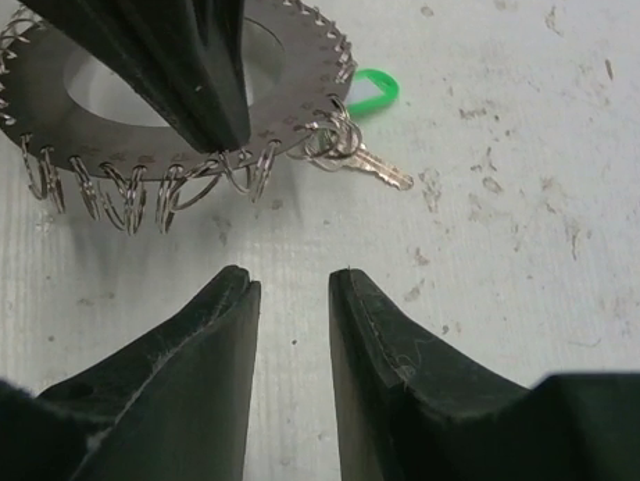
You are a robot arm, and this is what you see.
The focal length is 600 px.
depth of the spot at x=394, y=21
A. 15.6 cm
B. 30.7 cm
B.
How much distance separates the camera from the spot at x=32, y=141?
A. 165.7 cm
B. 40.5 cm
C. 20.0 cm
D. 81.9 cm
C.
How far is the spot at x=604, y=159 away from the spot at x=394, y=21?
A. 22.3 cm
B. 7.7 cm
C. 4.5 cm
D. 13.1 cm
D.
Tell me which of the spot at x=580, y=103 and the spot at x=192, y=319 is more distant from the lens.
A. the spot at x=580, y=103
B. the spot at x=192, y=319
A.
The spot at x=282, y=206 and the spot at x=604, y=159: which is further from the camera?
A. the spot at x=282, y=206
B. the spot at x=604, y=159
B.
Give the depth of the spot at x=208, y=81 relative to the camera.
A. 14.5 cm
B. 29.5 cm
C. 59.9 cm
A.
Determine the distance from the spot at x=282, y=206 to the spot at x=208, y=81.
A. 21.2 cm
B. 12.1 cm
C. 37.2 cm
B.
